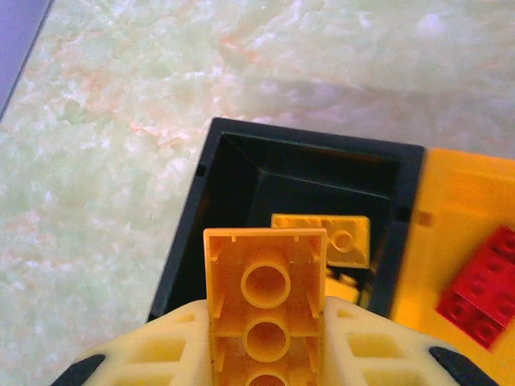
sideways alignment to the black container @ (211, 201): left: 32 mm
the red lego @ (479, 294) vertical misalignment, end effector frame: down: 52 mm
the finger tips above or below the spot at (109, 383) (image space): above
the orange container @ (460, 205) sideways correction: right: 119 mm
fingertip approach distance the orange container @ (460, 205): 97 mm
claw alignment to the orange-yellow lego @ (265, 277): right: 0 mm, up: 12 mm
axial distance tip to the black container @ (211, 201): 105 mm
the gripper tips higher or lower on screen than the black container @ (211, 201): lower
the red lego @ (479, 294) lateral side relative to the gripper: right
